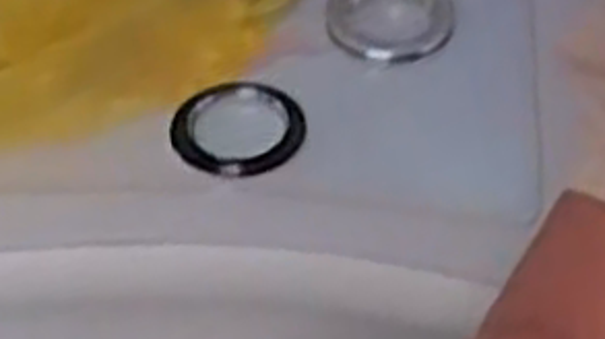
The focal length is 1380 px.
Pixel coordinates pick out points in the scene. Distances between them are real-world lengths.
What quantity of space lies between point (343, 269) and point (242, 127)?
0.09 meters

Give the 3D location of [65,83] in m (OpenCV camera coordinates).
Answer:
(-0.112, -0.040, 0.643)

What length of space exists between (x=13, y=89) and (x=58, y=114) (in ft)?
0.08

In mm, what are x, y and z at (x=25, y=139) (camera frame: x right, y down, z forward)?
(-130, -14, 639)

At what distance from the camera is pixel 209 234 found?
0.62 m

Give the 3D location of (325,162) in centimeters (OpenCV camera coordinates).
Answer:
(1.0, -0.3, 64.2)

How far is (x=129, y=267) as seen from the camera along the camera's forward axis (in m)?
0.63

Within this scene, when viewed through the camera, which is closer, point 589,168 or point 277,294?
point 589,168

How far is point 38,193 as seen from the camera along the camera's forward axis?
631 mm

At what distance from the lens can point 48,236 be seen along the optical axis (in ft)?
2.03

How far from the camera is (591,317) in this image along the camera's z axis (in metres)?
0.39

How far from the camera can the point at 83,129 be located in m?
0.65

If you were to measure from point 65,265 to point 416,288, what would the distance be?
160 mm

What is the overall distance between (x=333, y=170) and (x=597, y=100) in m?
0.22

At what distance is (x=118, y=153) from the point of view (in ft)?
2.13

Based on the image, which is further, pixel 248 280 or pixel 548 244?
pixel 248 280

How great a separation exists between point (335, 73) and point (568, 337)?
0.31 meters

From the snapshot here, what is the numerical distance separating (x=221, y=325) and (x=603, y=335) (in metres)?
0.31

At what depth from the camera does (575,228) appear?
426mm

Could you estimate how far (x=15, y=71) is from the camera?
630mm
